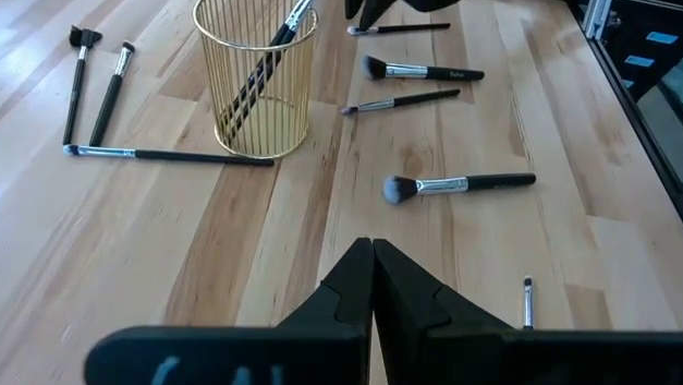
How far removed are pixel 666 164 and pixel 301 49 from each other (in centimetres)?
37.7

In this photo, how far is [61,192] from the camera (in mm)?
244

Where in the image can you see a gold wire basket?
[255, 77]

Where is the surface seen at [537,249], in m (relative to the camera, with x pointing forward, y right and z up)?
(0.270, 0.152, -0.044)

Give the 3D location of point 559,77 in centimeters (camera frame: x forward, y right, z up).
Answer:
(41.9, 26.1, 13.7)

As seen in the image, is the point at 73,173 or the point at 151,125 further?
the point at 151,125

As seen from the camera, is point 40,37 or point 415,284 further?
point 40,37

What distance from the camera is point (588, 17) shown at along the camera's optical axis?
1.626 ft

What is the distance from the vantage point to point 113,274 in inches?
8.55

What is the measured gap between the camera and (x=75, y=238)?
0.227 meters

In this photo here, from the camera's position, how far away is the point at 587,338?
35 mm

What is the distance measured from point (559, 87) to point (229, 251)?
40.3 centimetres

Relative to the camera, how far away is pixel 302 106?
0.273 metres

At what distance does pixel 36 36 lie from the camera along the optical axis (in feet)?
1.094

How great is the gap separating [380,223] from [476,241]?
75mm

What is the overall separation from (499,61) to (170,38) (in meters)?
0.368

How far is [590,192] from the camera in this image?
313 mm

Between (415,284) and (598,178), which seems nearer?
(415,284)
